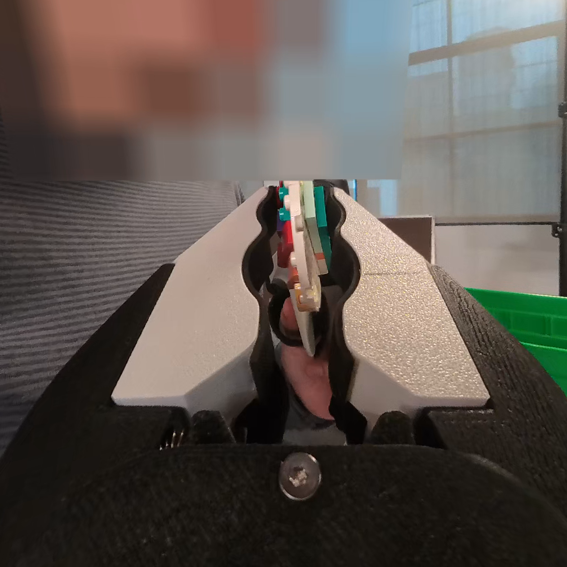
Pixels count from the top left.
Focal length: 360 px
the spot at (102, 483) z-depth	2.2 inches.
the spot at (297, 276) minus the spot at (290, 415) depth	-7.5 inches.
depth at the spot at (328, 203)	4.8 inches.
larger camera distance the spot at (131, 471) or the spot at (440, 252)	The spot at (440, 252).
